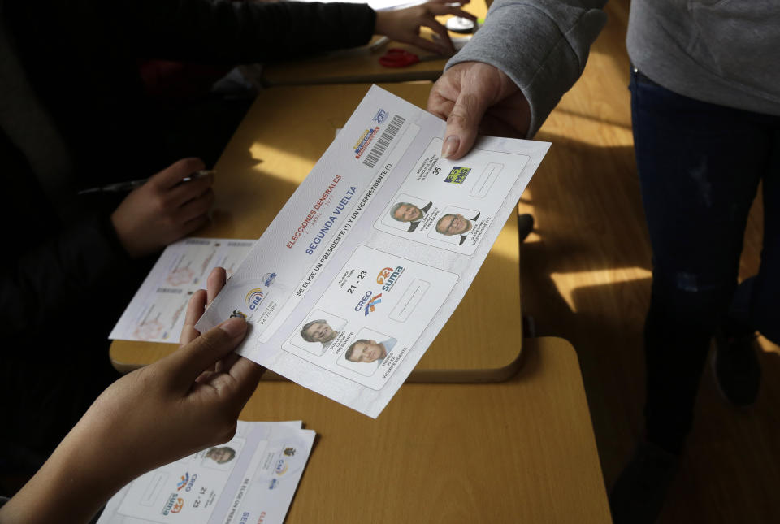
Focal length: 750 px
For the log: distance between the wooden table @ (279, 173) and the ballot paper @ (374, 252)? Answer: 32.3 cm
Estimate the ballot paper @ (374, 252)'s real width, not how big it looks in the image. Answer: 19.6 cm
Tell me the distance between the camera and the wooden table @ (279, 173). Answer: 89.6 cm
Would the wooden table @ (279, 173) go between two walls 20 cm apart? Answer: No
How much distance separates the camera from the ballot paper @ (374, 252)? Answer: 61.2 cm
